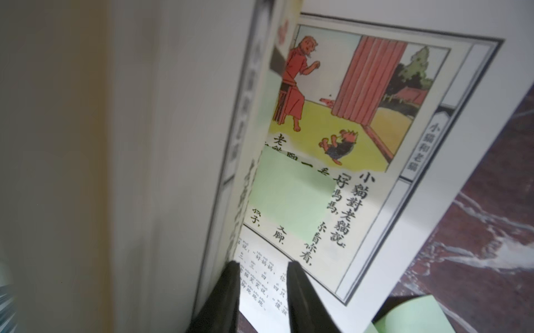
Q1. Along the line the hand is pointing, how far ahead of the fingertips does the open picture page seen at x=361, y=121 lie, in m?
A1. 0.05 metres

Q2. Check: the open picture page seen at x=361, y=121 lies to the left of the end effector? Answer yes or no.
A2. no

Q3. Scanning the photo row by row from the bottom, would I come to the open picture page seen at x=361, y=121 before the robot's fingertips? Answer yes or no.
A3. no

